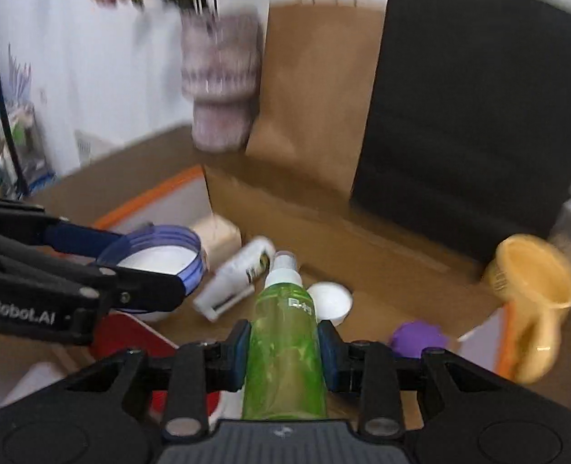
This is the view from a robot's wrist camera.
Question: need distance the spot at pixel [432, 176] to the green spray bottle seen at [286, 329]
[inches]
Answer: I'd say 12.4 in.

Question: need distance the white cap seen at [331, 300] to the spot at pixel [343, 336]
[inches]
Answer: I'd say 1.3 in.

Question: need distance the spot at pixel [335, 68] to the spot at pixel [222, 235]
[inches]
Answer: I'd say 10.6 in.

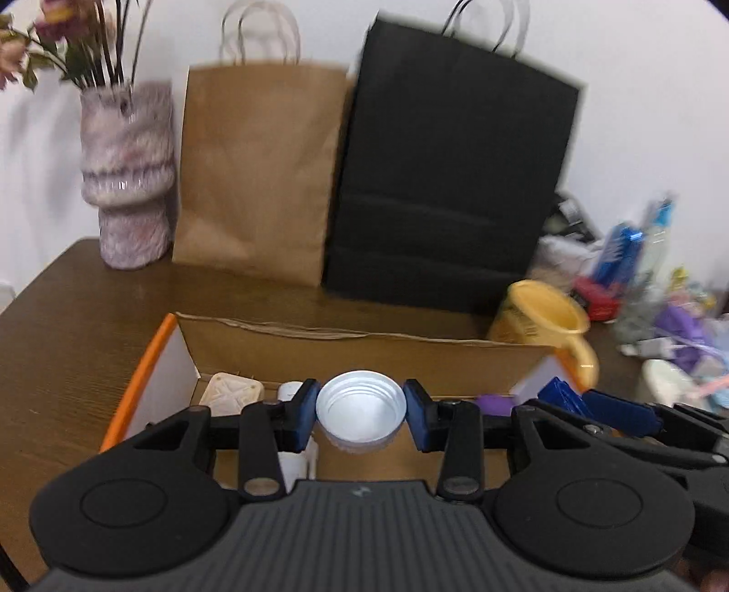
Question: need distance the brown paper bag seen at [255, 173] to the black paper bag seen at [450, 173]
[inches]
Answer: I'd say 8.7 in.

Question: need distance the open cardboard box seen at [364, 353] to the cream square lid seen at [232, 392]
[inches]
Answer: I'd say 4.1 in.

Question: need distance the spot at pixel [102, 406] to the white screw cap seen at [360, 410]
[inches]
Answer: I'd say 9.2 in.

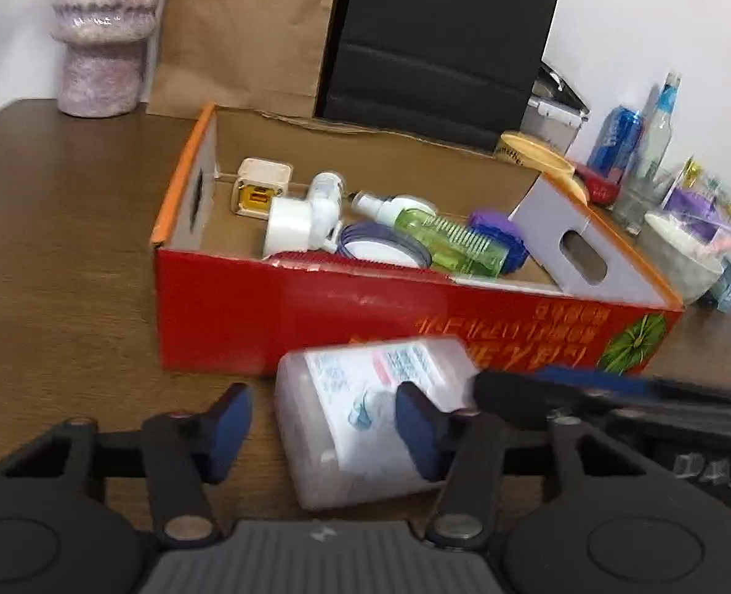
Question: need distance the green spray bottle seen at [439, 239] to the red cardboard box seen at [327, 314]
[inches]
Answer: I'd say 6.7 in.

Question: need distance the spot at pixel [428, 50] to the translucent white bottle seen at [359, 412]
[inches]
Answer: I'd say 18.0 in.

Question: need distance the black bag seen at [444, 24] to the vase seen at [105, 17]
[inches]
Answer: I'd say 15.1 in.

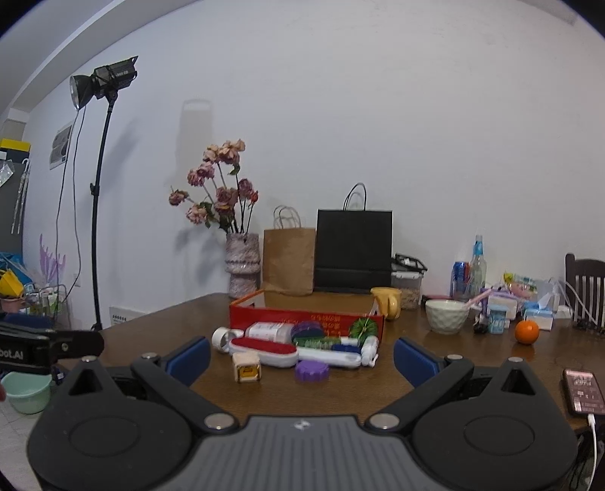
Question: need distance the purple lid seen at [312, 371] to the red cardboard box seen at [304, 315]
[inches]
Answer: I'd say 6.7 in.

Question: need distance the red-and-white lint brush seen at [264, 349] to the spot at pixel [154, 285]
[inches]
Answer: I'd say 40.5 in.

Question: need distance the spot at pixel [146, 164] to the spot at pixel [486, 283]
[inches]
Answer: I'd say 64.8 in.

